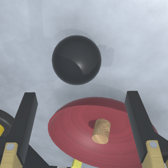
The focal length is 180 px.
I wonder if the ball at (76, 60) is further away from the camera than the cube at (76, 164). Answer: No.
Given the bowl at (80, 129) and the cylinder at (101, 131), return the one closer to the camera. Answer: The cylinder.
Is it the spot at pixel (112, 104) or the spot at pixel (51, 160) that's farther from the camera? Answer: The spot at pixel (51, 160).
